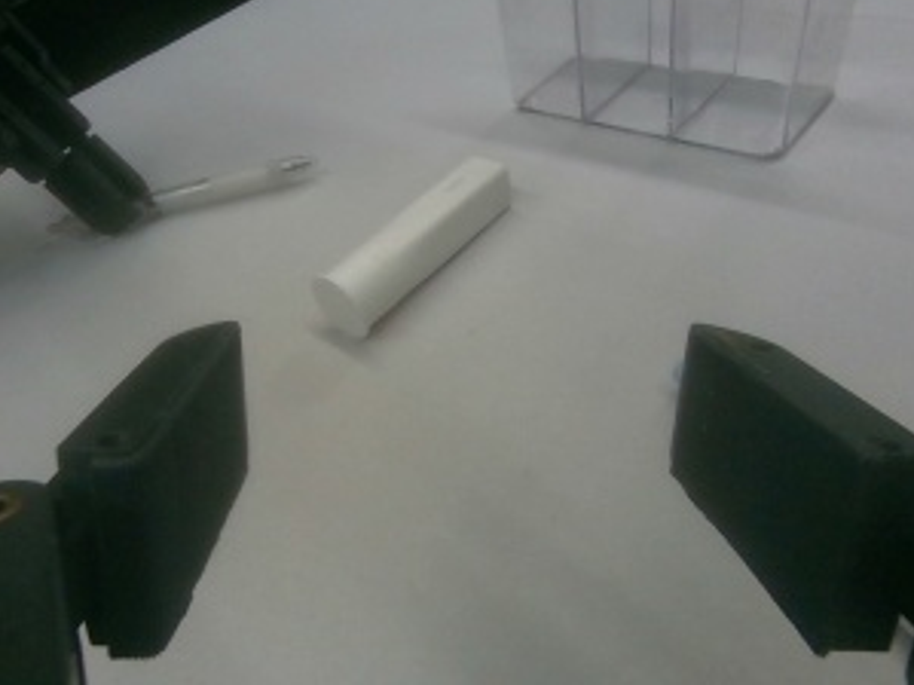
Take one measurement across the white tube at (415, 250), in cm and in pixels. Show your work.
True span ≈ 2.3 cm
Edges: (392, 222), (432, 271)
Apparent span = √((432 − 392)² + (271 − 222)²) = 63 px
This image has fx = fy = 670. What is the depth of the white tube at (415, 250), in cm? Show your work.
Distance = focal length × true span ÷ apparent span = 670 × 2.3 ÷ 63 = 24.5 cm
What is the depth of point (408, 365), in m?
0.224
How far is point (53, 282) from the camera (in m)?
0.317
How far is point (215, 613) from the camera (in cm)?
17.6
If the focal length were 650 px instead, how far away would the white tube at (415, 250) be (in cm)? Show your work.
Distance = focal length × true span ÷ apparent span = 650 × 2.3 ÷ 63 = 23.7 cm
